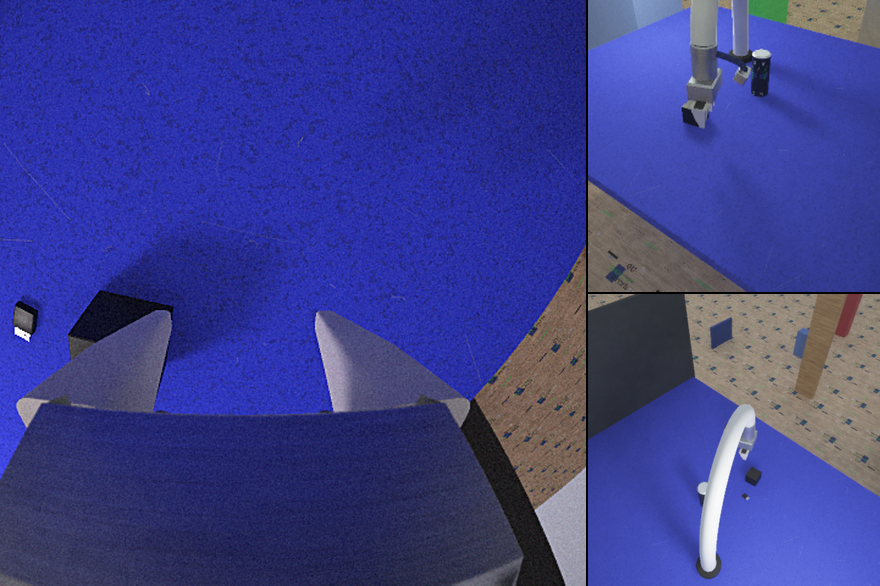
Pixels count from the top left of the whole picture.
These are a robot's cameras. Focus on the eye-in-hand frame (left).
> How far back from the lens is the point at (491, 481)? [cm]
105 cm
> How far off is the point at (583, 158) from the plug near (24, 320)? [cm]
45 cm
> Is the plug near (24, 320) located more distant from the camera compared to the point at (29, 123)?
yep
